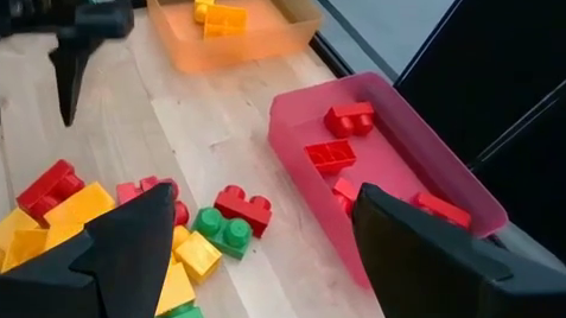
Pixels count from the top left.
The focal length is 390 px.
how wide would u say the yellow block located at [198, 254] is
~4.1 cm
How far from the camera would you say the green block located at [227, 234] is?
~40.1 cm
